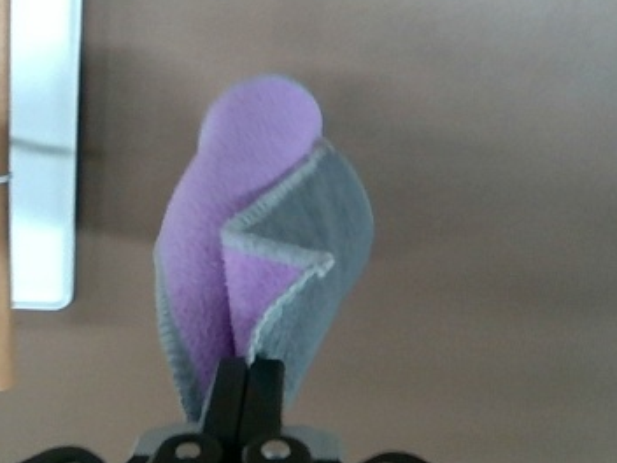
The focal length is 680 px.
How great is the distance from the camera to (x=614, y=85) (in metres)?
0.49

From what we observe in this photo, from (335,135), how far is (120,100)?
146 mm

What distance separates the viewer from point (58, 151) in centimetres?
42.7

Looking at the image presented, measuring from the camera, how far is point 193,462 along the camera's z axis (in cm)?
12.0

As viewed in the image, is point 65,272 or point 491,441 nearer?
point 65,272

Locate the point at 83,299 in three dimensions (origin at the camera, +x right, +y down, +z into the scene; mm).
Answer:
(-157, 46, 474)

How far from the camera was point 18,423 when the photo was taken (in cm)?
50.0

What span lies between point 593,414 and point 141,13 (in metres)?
0.49

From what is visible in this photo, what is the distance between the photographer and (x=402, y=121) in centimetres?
47.2

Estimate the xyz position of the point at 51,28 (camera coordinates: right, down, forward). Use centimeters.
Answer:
(-15.6, -12.3, 39.9)

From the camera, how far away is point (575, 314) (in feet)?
1.84

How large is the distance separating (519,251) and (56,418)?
367mm

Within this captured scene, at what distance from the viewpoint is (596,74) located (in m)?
0.49

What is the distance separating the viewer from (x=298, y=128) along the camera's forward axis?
20.4 cm

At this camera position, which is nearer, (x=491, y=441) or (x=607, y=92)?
(x=607, y=92)

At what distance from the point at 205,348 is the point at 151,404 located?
0.37 metres
